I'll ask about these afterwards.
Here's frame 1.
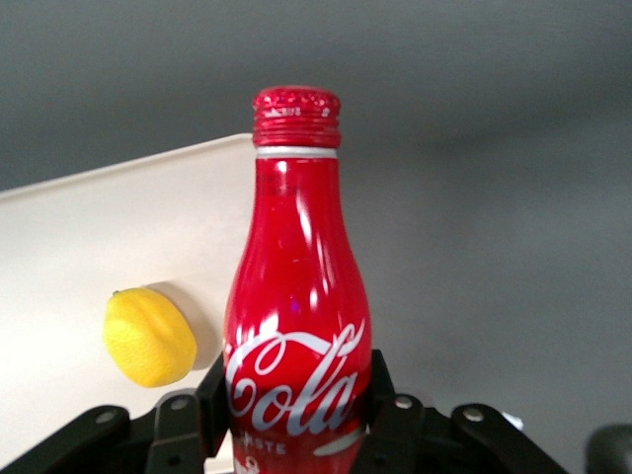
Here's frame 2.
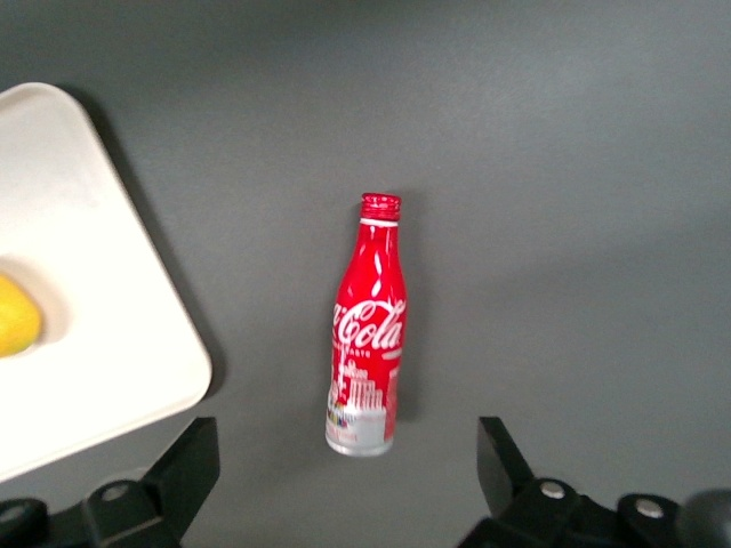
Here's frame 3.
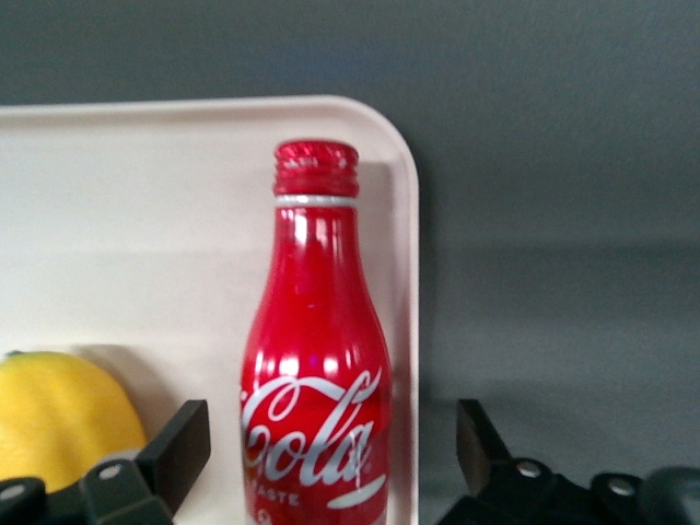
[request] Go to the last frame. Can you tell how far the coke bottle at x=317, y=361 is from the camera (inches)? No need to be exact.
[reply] 5 inches
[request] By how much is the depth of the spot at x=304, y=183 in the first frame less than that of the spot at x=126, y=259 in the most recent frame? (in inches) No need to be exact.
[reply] 2 inches
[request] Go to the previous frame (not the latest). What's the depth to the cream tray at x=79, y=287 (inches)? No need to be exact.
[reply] 14 inches
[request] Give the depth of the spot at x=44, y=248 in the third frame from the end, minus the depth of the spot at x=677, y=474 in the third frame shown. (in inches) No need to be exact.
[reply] 7 inches
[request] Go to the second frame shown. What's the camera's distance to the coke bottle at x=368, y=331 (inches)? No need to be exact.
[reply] 12 inches
